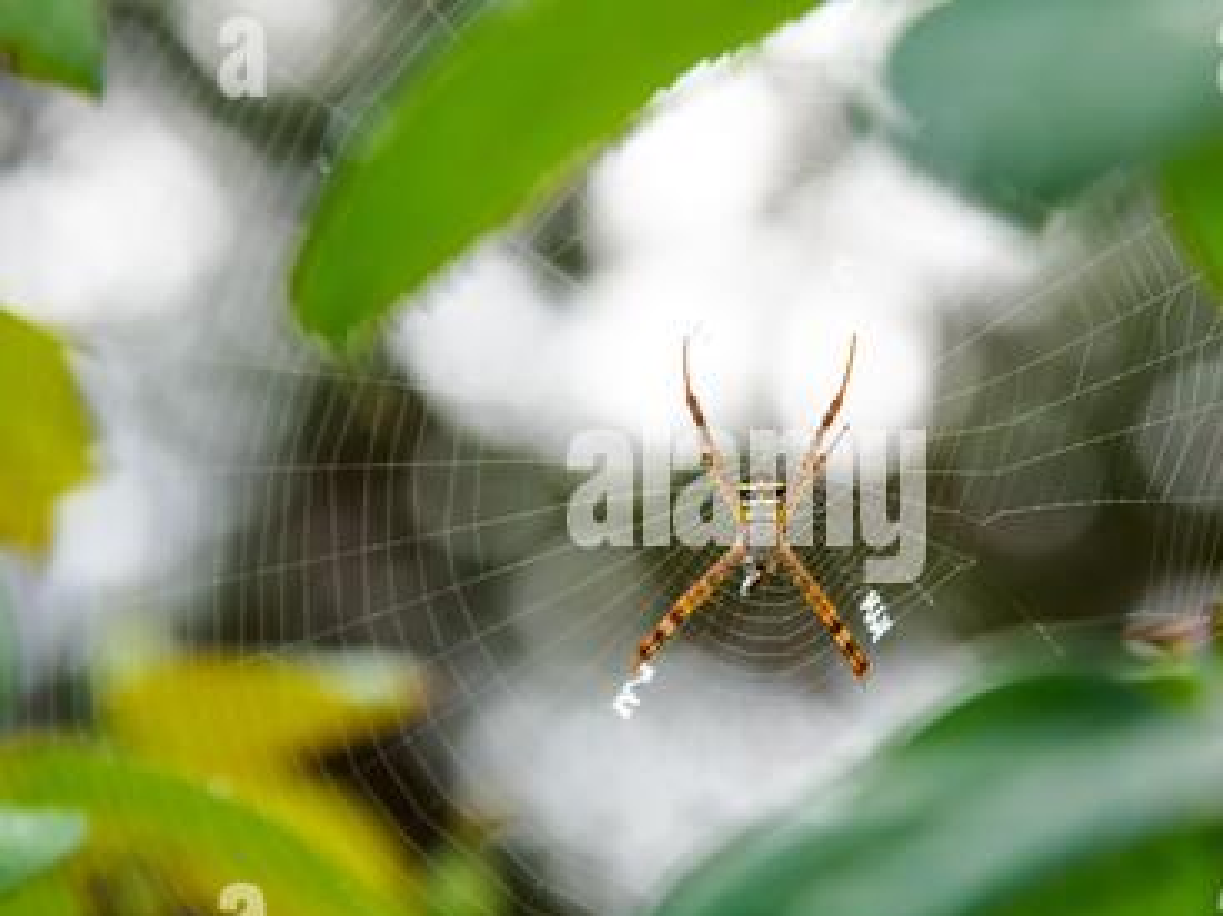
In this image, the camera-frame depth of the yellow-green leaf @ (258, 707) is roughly 0.371 meters.
